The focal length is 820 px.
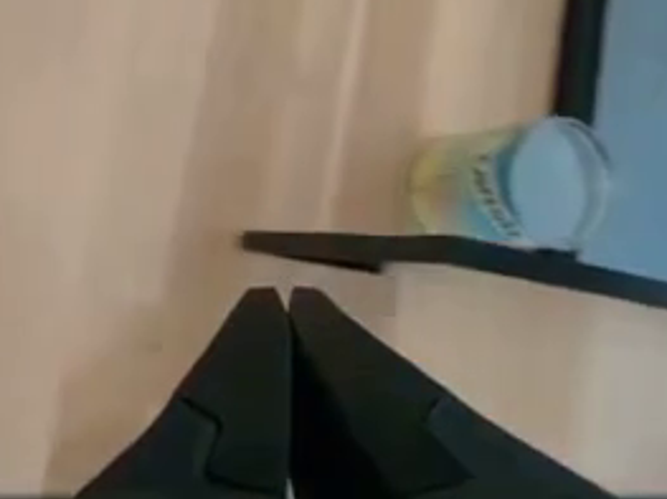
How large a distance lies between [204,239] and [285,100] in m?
0.094

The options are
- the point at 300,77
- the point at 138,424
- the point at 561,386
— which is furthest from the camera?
the point at 300,77

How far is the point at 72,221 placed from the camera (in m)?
0.411

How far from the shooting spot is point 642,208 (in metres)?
1.769

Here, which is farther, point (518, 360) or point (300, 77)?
point (300, 77)

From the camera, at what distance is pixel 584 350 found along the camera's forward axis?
0.380 meters

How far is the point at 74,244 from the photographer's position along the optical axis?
1.353ft

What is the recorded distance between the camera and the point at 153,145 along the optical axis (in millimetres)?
432

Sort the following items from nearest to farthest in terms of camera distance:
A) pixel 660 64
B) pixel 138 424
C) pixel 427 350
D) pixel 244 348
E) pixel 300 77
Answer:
pixel 244 348 → pixel 427 350 → pixel 138 424 → pixel 300 77 → pixel 660 64

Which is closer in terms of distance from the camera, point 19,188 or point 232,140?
point 19,188

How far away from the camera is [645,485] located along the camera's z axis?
1.309ft

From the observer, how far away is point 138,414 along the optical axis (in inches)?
16.96

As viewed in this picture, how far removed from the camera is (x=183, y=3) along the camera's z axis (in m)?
0.440

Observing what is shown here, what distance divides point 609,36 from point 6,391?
1.670 feet

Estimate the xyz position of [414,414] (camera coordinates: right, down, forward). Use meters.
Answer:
(0.007, 0.014, 0.075)

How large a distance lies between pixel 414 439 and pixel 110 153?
37.8 centimetres

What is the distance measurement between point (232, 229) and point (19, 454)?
0.162 metres

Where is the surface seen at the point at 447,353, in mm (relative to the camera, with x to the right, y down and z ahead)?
(43, 41, 344)

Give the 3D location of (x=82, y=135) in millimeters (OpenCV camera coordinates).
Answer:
(-130, -59, 413)

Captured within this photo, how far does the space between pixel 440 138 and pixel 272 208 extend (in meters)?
0.122

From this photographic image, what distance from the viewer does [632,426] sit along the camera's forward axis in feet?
1.294

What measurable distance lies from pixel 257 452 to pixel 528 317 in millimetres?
311

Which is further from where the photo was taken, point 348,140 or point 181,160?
point 348,140
